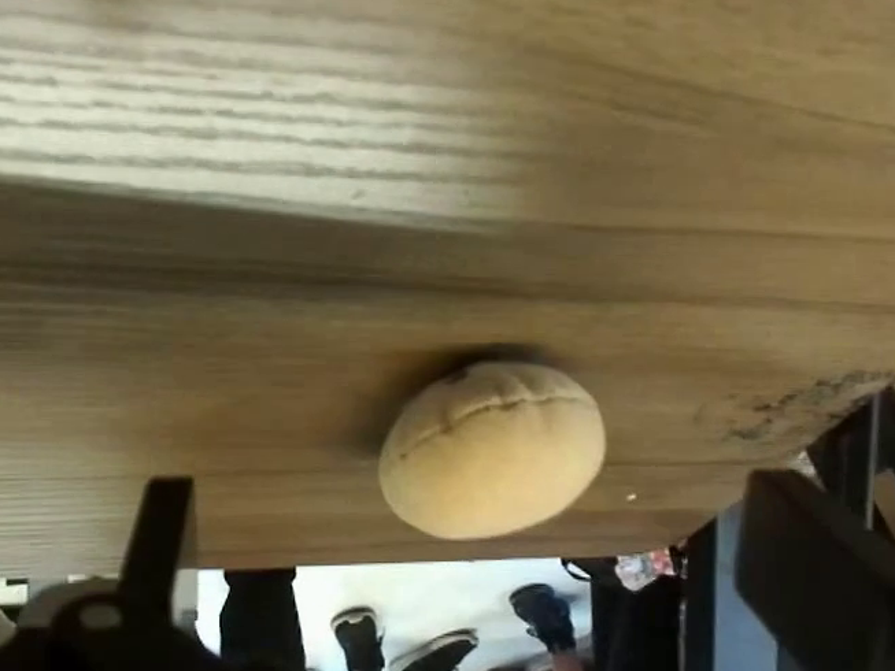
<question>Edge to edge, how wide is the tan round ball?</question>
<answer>0.048 m.</answer>
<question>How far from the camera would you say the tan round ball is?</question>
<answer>0.199 m.</answer>
